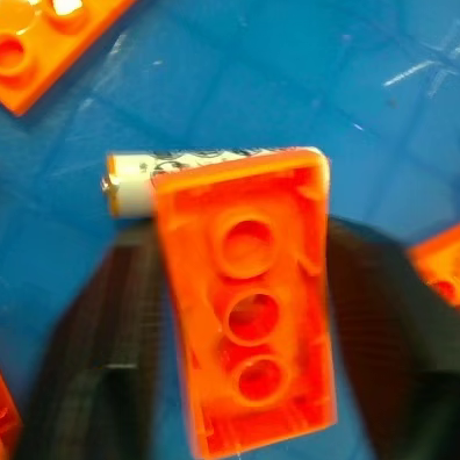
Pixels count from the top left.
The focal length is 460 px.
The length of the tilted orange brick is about 5.8 cm.
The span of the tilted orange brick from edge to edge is 3.0 cm.
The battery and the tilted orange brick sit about 3.4 cm from each other.
